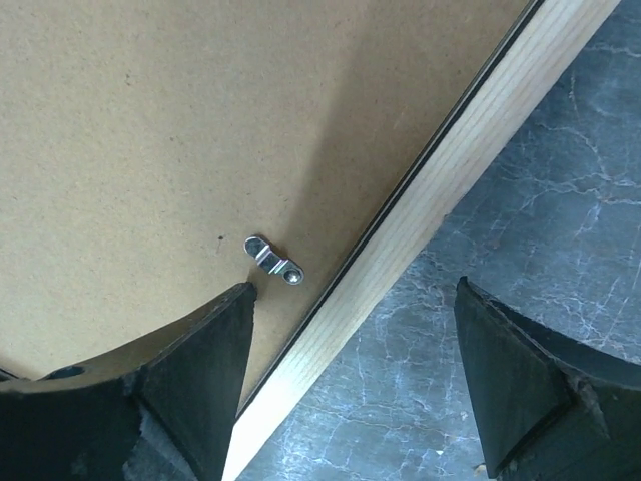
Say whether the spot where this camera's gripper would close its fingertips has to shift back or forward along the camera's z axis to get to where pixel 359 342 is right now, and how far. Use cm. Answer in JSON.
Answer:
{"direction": "forward", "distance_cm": 2.2}

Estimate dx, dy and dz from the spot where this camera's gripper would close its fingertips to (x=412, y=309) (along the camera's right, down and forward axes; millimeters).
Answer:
(23, 8, 11)

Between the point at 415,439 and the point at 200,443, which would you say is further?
the point at 415,439

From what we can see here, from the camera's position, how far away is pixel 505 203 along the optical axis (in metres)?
0.138

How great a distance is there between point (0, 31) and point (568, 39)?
157 millimetres

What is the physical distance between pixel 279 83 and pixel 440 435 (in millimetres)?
156

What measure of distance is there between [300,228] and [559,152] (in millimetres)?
85

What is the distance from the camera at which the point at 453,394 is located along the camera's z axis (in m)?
0.173

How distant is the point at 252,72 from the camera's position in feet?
0.416

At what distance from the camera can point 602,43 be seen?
4.51 inches

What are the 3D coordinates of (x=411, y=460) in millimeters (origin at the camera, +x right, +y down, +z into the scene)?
(41, 100, 193)

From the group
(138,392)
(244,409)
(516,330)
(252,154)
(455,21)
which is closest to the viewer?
(138,392)

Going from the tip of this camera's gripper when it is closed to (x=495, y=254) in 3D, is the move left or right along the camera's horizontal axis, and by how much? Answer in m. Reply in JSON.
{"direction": "right", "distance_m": 0.049}

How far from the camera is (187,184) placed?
0.474ft

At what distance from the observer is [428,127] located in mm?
126

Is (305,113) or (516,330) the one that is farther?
(305,113)

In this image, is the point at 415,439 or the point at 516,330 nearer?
the point at 516,330

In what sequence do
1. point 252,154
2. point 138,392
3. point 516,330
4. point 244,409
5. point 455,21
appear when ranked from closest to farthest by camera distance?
point 138,392
point 516,330
point 455,21
point 252,154
point 244,409

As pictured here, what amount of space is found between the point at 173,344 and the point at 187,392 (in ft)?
0.034

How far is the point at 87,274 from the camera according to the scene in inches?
6.52

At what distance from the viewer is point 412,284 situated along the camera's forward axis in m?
0.156

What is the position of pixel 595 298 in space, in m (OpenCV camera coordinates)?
(0.098, 0.021, 0.145)

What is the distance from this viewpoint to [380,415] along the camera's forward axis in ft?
0.606

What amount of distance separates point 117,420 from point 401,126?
10.1 centimetres

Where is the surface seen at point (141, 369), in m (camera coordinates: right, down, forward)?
(-0.031, 0.022, 0.078)

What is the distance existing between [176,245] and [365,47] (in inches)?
3.54

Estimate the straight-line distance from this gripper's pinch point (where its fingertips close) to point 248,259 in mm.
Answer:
38
